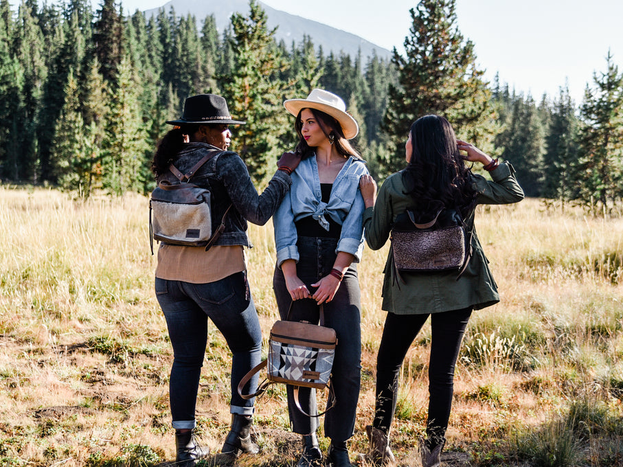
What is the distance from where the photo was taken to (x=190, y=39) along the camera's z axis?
7677cm

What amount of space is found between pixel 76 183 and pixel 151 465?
2742cm

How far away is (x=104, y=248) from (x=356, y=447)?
4.73m

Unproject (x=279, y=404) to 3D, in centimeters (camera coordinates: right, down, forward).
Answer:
(-24, 129, 350)

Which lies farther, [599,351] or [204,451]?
[599,351]

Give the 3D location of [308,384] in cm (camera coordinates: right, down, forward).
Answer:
(-1, 74, 226)

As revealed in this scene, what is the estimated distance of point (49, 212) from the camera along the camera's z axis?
6987 mm

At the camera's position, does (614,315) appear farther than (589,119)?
No

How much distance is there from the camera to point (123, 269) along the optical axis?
577 centimetres

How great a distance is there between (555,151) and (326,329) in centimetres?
5568

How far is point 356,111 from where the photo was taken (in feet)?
214

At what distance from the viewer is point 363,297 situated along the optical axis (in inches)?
207

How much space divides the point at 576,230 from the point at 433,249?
721 centimetres

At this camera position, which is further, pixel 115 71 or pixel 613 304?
pixel 115 71

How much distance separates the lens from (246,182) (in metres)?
2.36

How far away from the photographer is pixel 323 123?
2483 millimetres

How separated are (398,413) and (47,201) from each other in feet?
25.7

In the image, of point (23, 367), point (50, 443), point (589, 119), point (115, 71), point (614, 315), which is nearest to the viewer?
point (50, 443)

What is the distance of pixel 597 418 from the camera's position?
3100 millimetres

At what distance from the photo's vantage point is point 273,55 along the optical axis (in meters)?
27.6

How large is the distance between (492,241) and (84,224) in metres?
6.85

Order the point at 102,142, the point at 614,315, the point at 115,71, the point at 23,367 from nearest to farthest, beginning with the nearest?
the point at 23,367 → the point at 614,315 → the point at 102,142 → the point at 115,71

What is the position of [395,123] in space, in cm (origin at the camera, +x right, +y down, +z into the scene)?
(393, -513, 2156)
